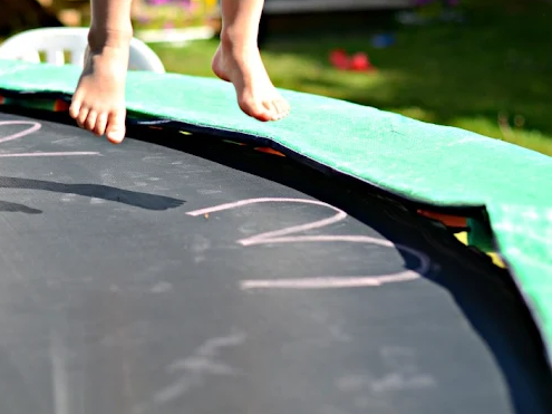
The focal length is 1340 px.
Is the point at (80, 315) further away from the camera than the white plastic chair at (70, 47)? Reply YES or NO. NO
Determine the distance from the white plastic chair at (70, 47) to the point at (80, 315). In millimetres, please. 2028 mm
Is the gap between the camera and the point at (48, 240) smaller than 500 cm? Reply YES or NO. YES
